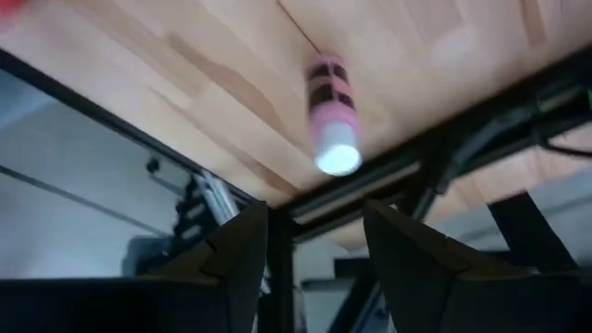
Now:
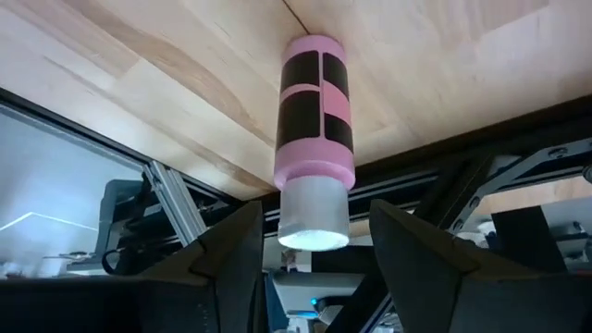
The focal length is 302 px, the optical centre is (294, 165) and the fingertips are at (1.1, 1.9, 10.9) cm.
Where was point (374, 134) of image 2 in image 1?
[374, 128]
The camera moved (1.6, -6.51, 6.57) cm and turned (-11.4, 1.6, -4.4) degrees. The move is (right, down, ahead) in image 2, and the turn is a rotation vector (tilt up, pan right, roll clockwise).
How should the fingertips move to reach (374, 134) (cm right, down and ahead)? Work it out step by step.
Match in image 1: (374, 128)
Lens distortion: small
Corrected for the turn = (374, 128) rotated by (11.4, -1.6, 4.4) degrees = (373, 72)
Disparity in y = 72 - 134 = -62 px
Pixels from centre = 72 - 165 = -93 px
Depth = (focal length * move down - pixels from centre * move ahead) / disparity = (302 * (-6.51) - (-93) * 6.57) / (-62) = (-1966.02 - (-611.01)) / (-62) = -1355.01 / (-62) = 21.9 cm
Right of the camera = (x - centre x) * depth / focal length = (374 - 294) * 21.9 / 302 = 5.8 cm
Down from the camera = (y - centre y) * depth / focal length = (134 - 165) * 21.9 / 302 = -2.2 cm
From the fingertips = (right, down, depth) - fingertips = (5.8, -2.2, 21.9) - (1.1, 1.9, 10.9) = (4.7, -4.1, 11.0) cm
Between the fingers? no
